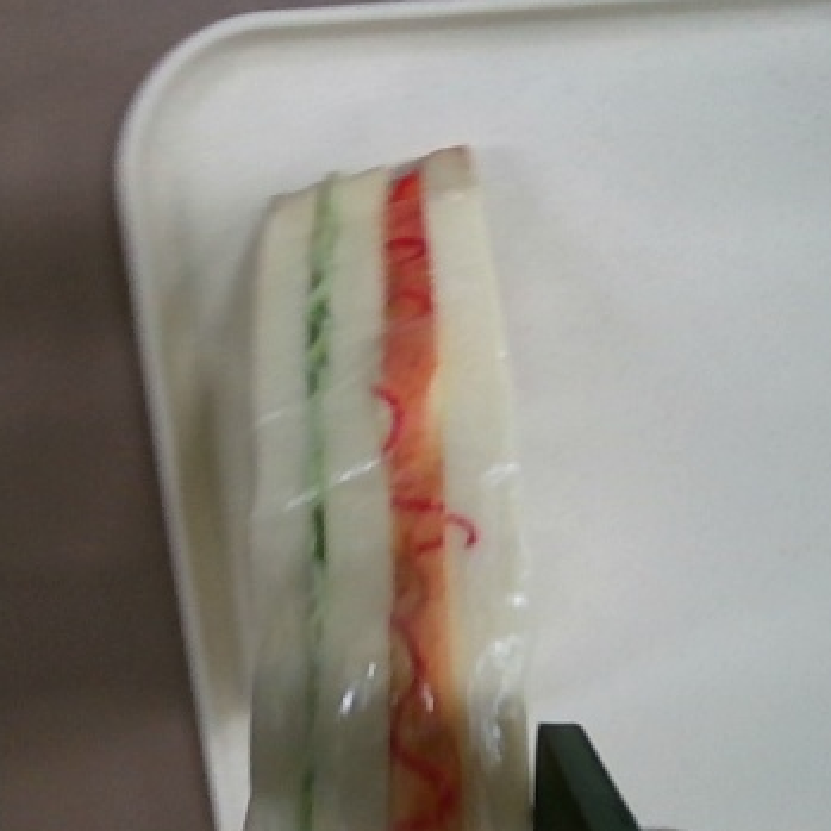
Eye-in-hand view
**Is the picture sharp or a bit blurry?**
A bit blurry

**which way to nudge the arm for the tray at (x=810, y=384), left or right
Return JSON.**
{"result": "right"}

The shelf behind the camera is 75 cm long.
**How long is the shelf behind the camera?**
75 cm

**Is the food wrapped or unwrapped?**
It is wrapped in clear plastic.

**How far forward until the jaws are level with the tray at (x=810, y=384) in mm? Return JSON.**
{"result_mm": 82}

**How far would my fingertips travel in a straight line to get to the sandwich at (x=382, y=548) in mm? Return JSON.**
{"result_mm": 47}

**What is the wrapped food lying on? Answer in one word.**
Tray

